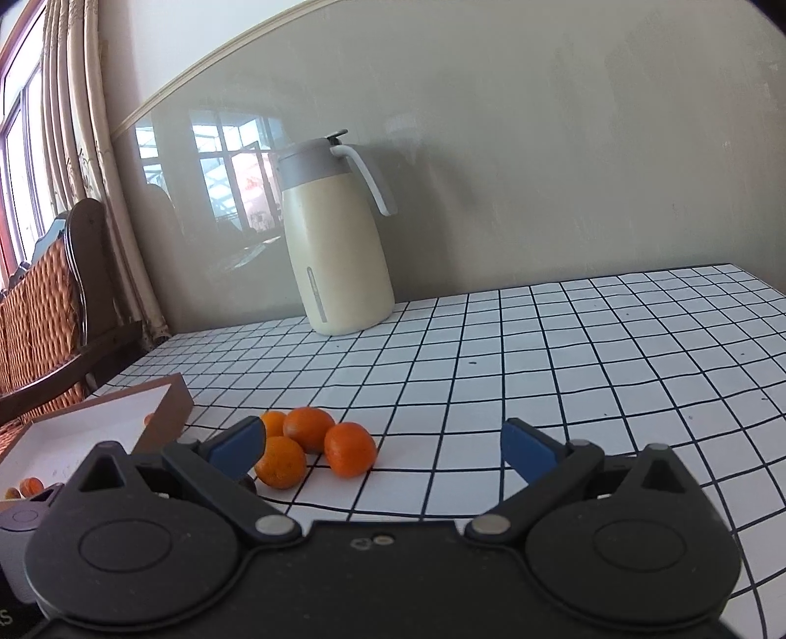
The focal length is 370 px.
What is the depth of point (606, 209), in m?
0.460
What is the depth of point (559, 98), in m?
0.413
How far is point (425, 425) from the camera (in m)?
0.286
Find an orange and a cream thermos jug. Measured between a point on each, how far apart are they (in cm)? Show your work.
Orange: pixel (350, 449), depth ~ 23.6 cm
Cream thermos jug: pixel (337, 256), depth ~ 46.9 cm
Gap in the image plane ~ 18.3 cm
Depth gap = 46.9 - 23.6 = 23.3 cm
Distance = sqrt(gap in the image plane**2 + depth gap**2) = sqrt(18.3**2 + 23.3**2) = 29.6 cm
